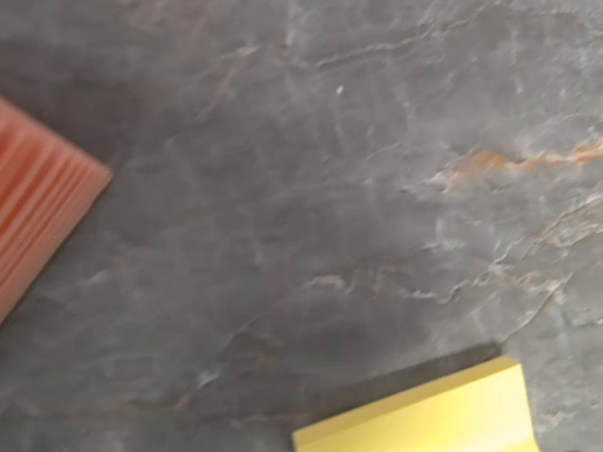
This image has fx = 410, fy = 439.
Question: Checking: how far is pixel <104, 300> from my camera right now? Answer in cm. Format: JSON
Answer: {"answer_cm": 12.7}

Question: What's the camera depth reading for pixel <432, 415>? Answer in cm. Format: JSON
Answer: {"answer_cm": 12.2}

Question: How far away does pixel <161, 13> sit from the point where this was shot? Answer in cm. Format: JSON
Answer: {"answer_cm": 13.0}

Question: How much distance lies between pixel <527, 222> and pixel <102, 416>, point to point? Answer in cm. Format: JSON
Answer: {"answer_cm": 14.3}

